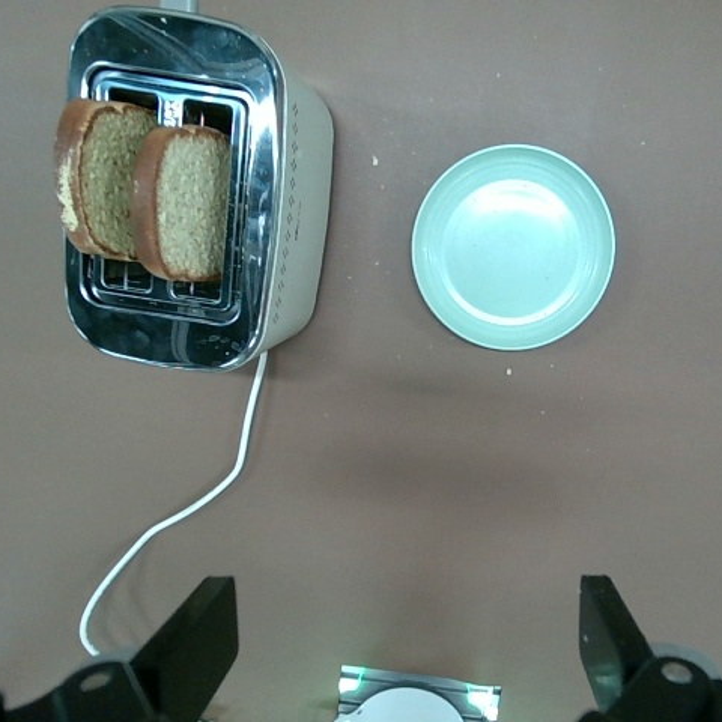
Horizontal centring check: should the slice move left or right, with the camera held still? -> Right.
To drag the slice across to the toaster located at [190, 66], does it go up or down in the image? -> Up.
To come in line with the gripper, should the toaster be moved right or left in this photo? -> Right.
